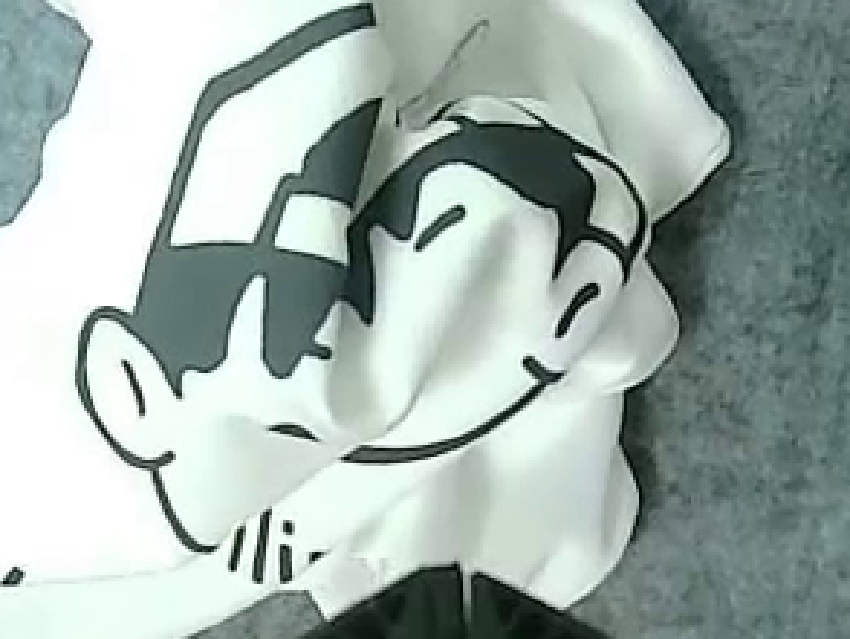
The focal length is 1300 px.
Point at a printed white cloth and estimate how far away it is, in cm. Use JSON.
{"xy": [319, 310], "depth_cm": 19.0}
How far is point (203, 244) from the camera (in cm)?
19.7
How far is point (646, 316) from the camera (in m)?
0.238
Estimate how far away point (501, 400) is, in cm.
22.2
